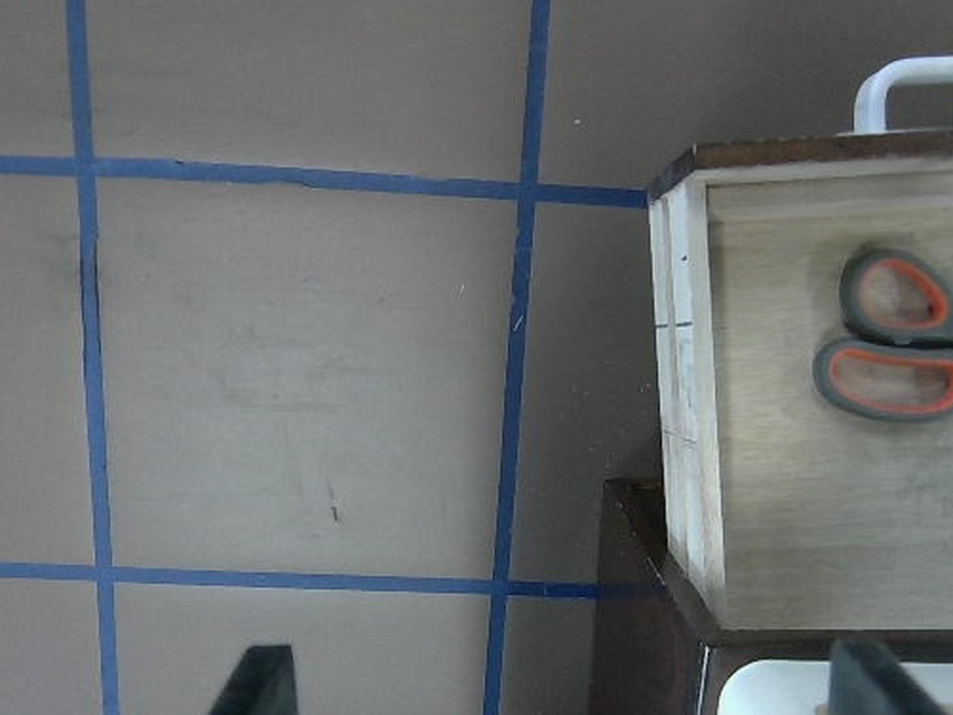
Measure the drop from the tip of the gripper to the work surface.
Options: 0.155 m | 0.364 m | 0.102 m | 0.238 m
0.364 m

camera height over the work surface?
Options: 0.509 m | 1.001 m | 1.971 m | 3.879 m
0.509 m

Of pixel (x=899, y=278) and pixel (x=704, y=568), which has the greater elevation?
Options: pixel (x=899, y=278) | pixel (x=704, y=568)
pixel (x=704, y=568)

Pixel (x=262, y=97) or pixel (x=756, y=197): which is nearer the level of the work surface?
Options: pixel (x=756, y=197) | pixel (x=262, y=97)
pixel (x=262, y=97)

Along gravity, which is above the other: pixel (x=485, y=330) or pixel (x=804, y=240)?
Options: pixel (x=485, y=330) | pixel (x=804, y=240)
pixel (x=804, y=240)

